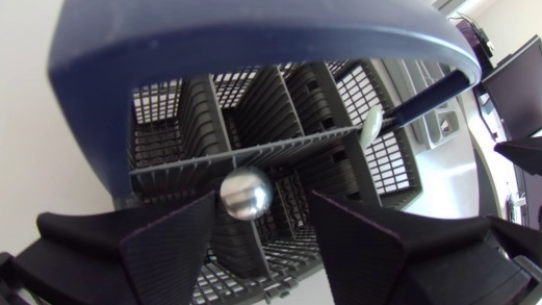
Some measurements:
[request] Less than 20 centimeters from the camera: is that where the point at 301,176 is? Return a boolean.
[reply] false
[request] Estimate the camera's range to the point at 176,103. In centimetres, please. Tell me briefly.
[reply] 20.5 centimeters, roughly.
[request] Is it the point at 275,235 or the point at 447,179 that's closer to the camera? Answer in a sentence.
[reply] The point at 275,235 is in front.
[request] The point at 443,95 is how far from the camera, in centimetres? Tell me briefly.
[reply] Approximately 14.8 centimeters.
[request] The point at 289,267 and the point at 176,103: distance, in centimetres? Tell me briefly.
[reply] Roughly 17.0 centimeters.
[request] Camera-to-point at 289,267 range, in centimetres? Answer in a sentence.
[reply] That's 14.1 centimeters.
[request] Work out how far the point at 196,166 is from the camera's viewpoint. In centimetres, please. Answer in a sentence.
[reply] It's roughly 12.9 centimeters from the lens.
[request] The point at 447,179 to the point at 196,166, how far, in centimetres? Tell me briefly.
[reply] Approximately 57.2 centimeters.
